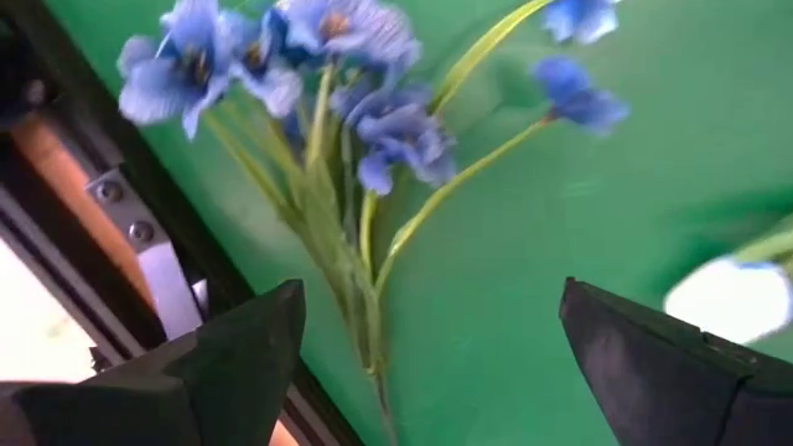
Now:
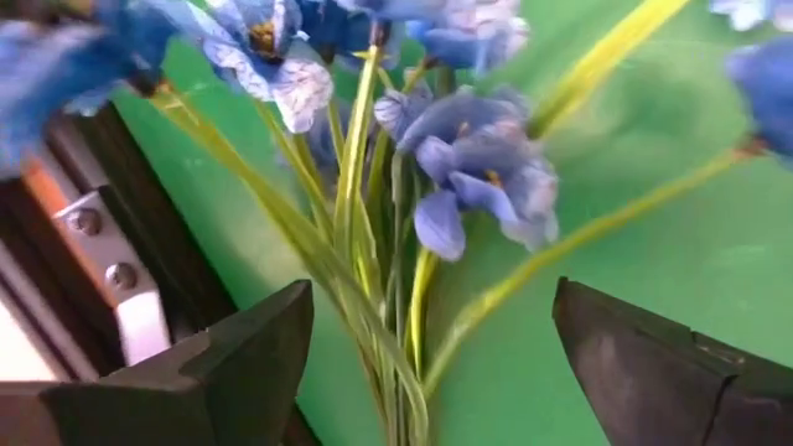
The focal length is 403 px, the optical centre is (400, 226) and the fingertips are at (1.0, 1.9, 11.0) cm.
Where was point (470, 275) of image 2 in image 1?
[398, 208]
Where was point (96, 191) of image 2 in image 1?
[116, 167]
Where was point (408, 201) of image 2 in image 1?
[354, 160]
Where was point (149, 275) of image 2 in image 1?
[163, 231]
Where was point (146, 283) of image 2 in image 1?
[161, 236]
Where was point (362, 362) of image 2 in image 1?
[328, 285]
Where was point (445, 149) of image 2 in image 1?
[375, 122]
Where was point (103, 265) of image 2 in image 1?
[126, 223]
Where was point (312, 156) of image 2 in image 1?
[285, 135]
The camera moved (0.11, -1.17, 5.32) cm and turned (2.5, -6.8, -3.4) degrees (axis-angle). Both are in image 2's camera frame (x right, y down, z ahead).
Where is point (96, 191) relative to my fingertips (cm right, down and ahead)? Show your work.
Match in image 1: (116, 167)
Lens distortion: small
Without the rotation = (116, 167) rotated by (-2.5, 6.8, 3.4) degrees = (187, 174)
Parallax in x = 187 - 96 = 91 px
Pixels from centre = 187 - 400 = -213 px
Depth = (focal length * move right - pixels from centre * move ahead) / parallax = (403 * 0.11 - (-213) * 5.32) / 91 = (44.33 - (-1133.16)) / 91 = 1177.49 / 91 = 12.9 cm
Right of the camera: about -9.9 cm
Down from the camera: about -1.2 cm
Offset = (right, down, depth) - fingertips = (-9.9, -1.2, 12.9) - (1.0, 1.9, 11.0) = (-10.9, -3.1, 1.9) cm
Between the fingers? no
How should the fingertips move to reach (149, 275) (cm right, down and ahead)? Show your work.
Match in image 1: (163, 231)
Lens distortion: small
Without the rotation = (163, 231) rotated by (-2.5, 6.8, 3.4) degrees = (223, 236)
Parallax in x = 223 - 149 = 74 px
Pixels from centre = 223 - 400 = -177 px
Depth = (focal length * move right - pixels from centre * move ahead) / parallax = (403 * 0.11 - (-177) * 5.32) / 74 = (44.33 - (-941.64)) / 74 = 985.97 / 74 = 13.3 cm
Right of the camera = (x - centre x) * depth / focal length = (149 - 400) * 13.3 / 403 = -8.3 cm
Down from the camera = (y - centre y) * depth / focal length = (275 - 226) * 13.3 / 403 = 1.6 cm
Offset = (right, down, depth) - fingertips = (-8.3, 1.6, 13.3) - (1.0, 1.9, 11.0) = (-9.3, -0.3, 2.3) cm
Between the fingers? no
